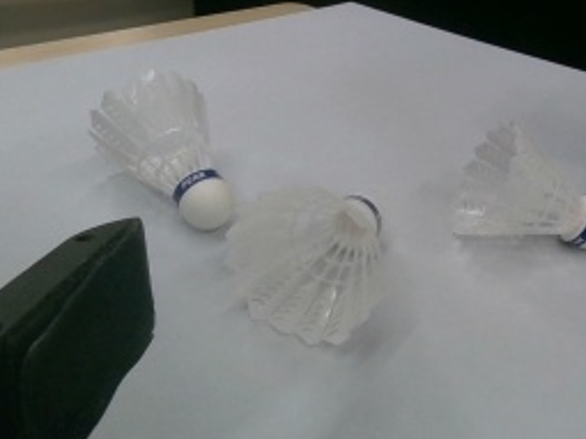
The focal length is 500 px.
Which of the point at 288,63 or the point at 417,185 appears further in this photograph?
the point at 288,63

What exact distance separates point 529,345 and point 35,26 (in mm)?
1414

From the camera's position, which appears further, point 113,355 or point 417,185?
point 417,185

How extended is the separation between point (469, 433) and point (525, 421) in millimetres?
22

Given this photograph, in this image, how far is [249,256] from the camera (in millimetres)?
225

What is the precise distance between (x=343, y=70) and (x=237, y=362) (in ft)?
1.036

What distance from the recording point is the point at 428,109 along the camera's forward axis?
0.380m

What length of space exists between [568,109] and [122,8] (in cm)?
124.9

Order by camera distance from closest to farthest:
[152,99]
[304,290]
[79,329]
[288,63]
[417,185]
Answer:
1. [79,329]
2. [304,290]
3. [152,99]
4. [417,185]
5. [288,63]

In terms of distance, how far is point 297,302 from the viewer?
210 millimetres

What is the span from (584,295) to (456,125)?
174 mm

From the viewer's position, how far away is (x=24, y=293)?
66 millimetres

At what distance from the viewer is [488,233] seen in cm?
24.1

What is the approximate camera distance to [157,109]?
24.5 cm

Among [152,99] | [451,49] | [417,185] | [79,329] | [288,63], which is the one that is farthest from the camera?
[451,49]

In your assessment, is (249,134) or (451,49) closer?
(249,134)

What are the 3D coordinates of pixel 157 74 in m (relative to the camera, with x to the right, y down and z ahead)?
(-0.067, -0.072, 0.250)

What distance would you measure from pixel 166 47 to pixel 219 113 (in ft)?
0.465

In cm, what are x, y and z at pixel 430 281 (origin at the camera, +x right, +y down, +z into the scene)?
(6.3, 2.8, 22.4)

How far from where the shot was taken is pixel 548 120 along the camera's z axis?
1.243 ft

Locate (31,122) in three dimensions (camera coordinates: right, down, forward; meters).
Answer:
(-0.162, -0.060, 0.319)

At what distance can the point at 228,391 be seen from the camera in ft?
0.574

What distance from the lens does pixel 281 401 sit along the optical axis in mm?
173
